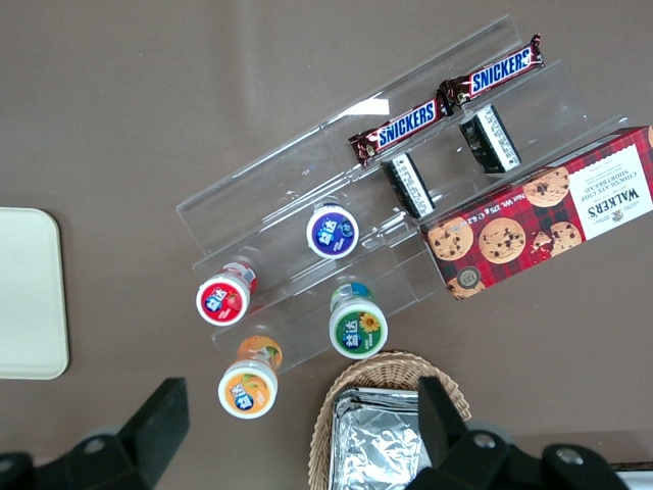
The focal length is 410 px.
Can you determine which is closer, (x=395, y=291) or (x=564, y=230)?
(x=564, y=230)

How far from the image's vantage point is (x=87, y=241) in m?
0.585

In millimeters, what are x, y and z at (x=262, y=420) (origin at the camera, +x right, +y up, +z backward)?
(-109, -279, -635)

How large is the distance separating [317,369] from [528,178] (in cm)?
40.4

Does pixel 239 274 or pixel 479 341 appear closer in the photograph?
pixel 239 274

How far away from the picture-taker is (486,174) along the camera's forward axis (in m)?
0.524

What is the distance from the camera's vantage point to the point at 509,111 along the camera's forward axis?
0.556 m

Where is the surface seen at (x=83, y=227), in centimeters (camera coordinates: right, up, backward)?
(-35.6, 2.1, -58.1)

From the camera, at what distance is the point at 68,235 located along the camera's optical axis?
1.911 feet

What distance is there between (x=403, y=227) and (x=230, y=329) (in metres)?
0.271

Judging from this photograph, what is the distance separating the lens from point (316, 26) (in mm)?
540

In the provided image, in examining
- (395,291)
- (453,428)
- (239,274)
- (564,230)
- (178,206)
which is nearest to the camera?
(453,428)

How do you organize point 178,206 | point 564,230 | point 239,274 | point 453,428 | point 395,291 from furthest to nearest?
point 178,206 → point 395,291 → point 239,274 → point 564,230 → point 453,428

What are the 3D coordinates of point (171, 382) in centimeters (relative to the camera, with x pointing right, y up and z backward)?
(-5.3, -4.6, -13.4)

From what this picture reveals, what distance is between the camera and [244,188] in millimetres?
568

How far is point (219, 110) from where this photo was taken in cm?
55.6

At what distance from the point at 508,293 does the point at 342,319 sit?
13.35 inches

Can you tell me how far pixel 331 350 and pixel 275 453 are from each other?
197mm

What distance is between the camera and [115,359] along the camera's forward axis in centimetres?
62.0

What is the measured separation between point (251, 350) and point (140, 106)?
1.205ft

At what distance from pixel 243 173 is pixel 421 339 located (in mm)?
360

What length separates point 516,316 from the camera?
24.04 inches

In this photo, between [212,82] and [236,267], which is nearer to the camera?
[236,267]
